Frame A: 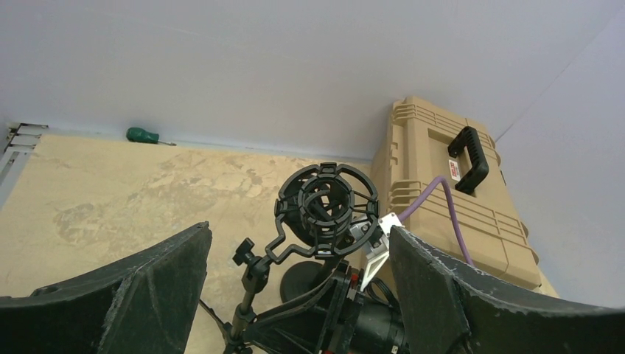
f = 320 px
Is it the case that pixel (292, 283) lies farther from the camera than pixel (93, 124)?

No.

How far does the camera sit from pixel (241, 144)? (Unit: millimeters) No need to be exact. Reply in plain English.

Estimated at 755 mm.

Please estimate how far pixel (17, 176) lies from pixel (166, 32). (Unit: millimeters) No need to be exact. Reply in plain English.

It comes to 349 mm.

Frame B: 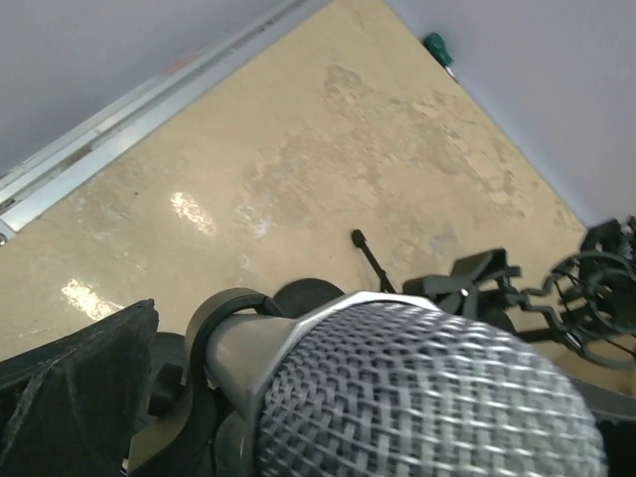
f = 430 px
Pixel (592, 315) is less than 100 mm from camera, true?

No.

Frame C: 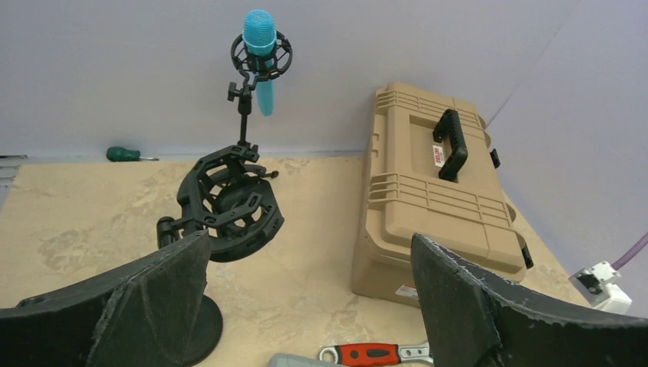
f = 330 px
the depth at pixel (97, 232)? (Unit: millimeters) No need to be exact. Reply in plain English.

I'd say 561 mm.

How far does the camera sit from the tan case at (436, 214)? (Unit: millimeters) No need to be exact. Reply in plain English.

475 mm, roughly.

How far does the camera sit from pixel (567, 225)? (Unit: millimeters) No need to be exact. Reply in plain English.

The depth is 774 mm.

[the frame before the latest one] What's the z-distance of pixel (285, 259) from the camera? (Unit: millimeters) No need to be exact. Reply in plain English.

I'd say 477 mm.

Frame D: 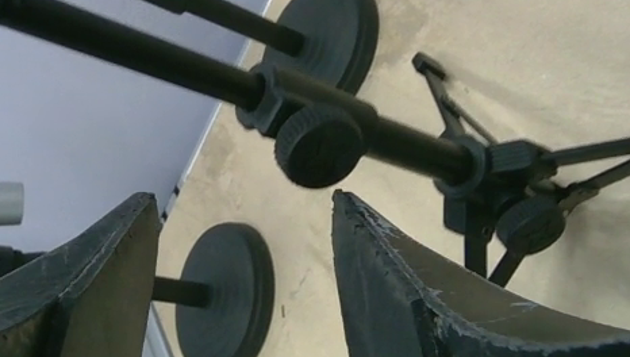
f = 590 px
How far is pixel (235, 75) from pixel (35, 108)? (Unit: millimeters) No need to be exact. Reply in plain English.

424 mm

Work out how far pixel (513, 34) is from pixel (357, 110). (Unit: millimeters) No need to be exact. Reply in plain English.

Just about 162 mm.

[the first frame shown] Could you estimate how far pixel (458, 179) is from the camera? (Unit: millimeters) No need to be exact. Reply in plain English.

The depth is 580 mm.

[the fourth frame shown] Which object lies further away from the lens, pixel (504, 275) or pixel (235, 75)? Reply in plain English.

The farther one is pixel (504, 275).

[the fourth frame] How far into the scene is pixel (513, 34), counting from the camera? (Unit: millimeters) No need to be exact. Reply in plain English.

Roughly 293 mm from the viewpoint.

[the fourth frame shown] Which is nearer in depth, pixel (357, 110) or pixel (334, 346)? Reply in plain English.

It looks like pixel (357, 110) is nearer.

